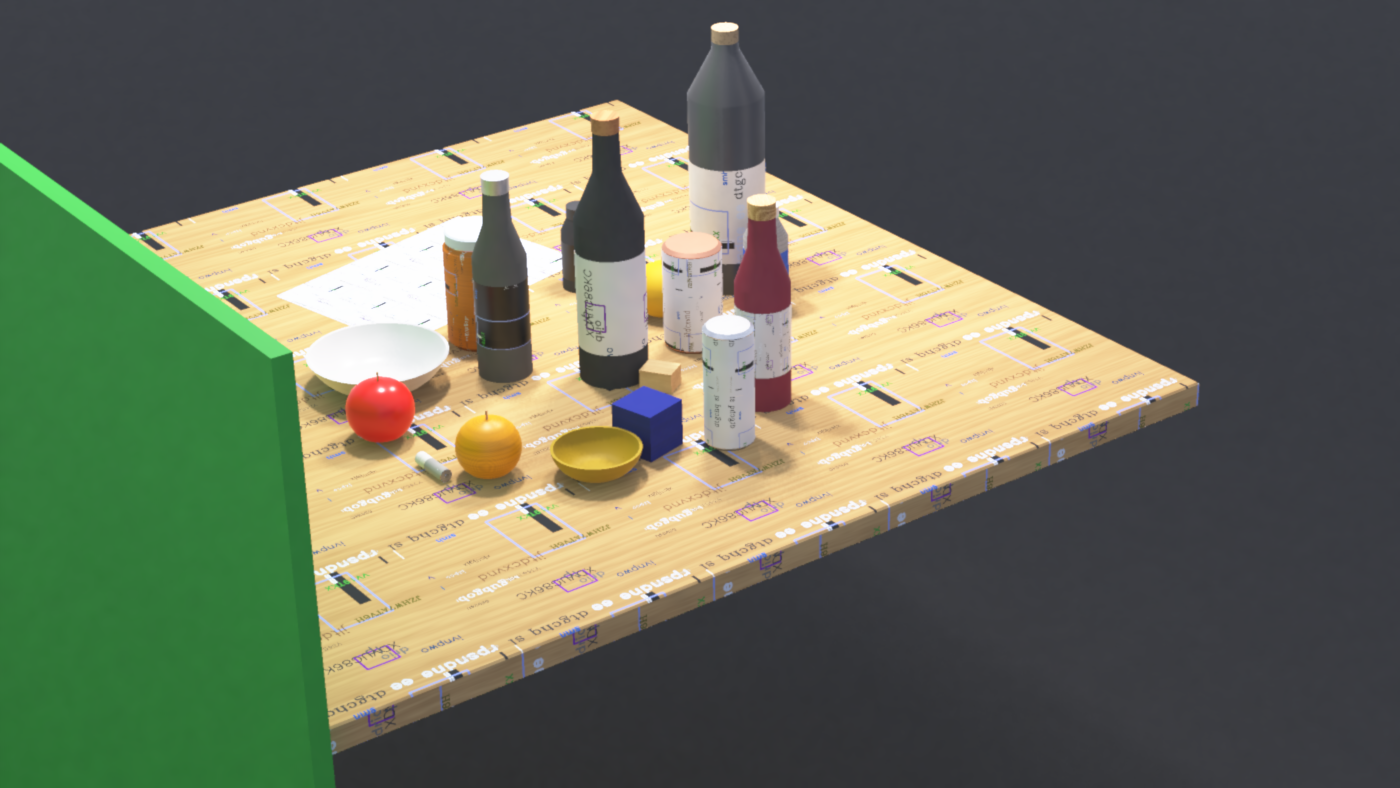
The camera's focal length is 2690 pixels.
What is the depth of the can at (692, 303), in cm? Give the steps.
Actual size ≈ 13.4 cm
Opposite edges: (692, 232), (692, 353)
Size in the image = 353 - 232 = 121 px
Distance = focal length · actual size / size in the image = 2690 · 13.4 / 121 = 297.9 cm
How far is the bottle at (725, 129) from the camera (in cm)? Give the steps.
Actual size ≈ 31.9 cm
Opposite edges: (725, 23), (727, 295)
Size in the image = √((727 - 725)² + (295 - 23)²) = 272 px
Distance = focal length · actual size / size in the image = 2690 · 31.9 / 272 = 315.5 cm
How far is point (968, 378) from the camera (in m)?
2.913
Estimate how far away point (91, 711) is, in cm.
278.8
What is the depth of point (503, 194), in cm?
284.3
